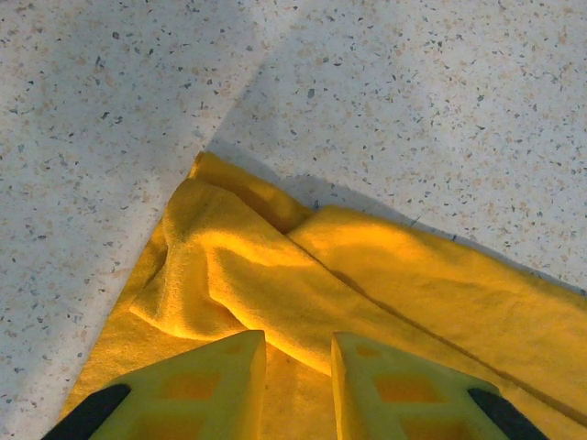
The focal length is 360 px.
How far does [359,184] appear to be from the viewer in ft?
0.606

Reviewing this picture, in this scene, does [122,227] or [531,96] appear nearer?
[122,227]

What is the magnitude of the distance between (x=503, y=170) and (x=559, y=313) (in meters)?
0.083

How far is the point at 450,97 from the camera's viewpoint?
193 millimetres

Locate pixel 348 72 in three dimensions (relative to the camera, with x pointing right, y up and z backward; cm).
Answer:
(2.8, 7.7, -18.6)

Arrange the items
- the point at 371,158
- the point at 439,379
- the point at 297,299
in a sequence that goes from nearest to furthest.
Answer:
the point at 439,379
the point at 297,299
the point at 371,158

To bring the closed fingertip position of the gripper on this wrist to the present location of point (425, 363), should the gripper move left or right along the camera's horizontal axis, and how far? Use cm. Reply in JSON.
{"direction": "right", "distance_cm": 2.5}

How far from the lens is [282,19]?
18.2cm

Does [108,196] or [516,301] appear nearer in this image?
[108,196]

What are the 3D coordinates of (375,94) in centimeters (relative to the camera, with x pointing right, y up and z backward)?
(4.3, 6.6, -18.7)

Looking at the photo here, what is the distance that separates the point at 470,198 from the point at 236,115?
0.132 m

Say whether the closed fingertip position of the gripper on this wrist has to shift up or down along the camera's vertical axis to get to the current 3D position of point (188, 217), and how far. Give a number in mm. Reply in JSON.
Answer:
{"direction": "up", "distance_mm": 35}

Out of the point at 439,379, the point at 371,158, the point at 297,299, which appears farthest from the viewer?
the point at 371,158

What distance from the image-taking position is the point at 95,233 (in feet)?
0.550

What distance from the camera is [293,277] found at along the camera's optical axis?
16.1 centimetres

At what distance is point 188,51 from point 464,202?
0.534 feet

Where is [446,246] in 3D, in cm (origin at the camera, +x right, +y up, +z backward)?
(7.9, -1.4, -18.4)

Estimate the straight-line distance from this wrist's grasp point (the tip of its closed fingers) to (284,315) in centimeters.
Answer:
6.5

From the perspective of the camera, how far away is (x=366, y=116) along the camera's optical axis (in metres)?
0.186

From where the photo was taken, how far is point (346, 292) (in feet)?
0.564

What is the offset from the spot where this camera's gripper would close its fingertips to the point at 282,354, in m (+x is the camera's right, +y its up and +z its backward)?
(-0.006, -0.033, -0.084)

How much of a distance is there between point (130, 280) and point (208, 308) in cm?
4.2

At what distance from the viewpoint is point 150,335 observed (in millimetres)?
168

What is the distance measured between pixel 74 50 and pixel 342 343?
18.1 cm

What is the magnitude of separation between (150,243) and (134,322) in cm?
3.8

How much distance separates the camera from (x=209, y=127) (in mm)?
176

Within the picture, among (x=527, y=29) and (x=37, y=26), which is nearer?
(x=37, y=26)
